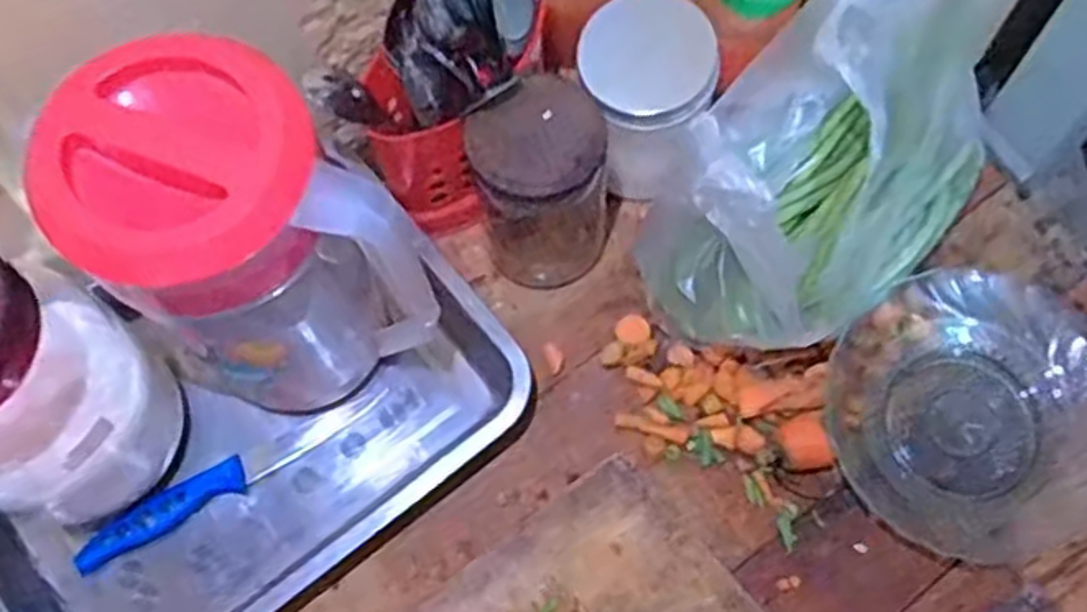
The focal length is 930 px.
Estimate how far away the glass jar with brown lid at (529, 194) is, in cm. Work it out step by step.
Edge pixels: (537, 72), (537, 290)
Physical size ≈ 14.1 cm
Size in the image = 290 − 72 = 218 px
Depth = focal length × physical size / size in the image = 930 × 14.1 / 218 = 60.2 cm
